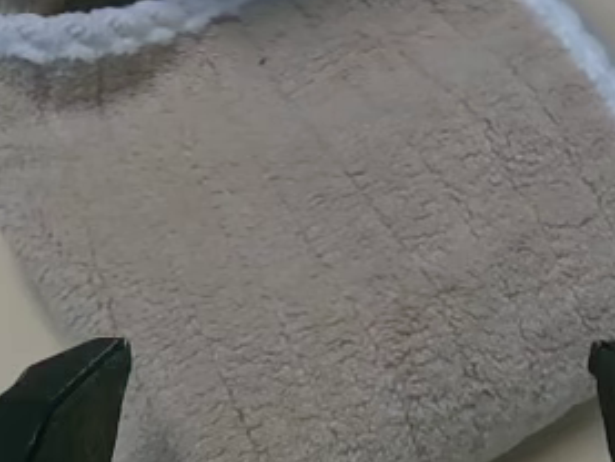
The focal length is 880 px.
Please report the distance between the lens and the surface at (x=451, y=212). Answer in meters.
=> 0.18m
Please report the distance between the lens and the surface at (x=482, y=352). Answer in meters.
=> 0.17m
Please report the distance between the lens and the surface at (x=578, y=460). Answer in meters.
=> 0.18m
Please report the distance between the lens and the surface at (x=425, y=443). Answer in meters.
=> 0.16m
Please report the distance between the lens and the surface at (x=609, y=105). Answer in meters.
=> 0.19m
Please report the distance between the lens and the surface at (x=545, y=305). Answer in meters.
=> 0.17m
